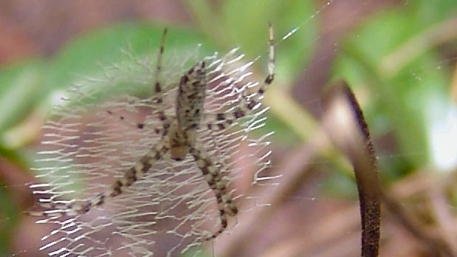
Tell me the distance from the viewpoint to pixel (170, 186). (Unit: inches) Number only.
3.3
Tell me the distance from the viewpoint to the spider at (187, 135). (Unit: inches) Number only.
3.2
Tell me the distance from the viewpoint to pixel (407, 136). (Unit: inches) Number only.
3.6
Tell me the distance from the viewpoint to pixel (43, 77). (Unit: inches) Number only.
3.8
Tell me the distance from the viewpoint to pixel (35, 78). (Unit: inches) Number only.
3.8
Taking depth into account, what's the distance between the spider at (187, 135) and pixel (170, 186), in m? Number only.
0.004
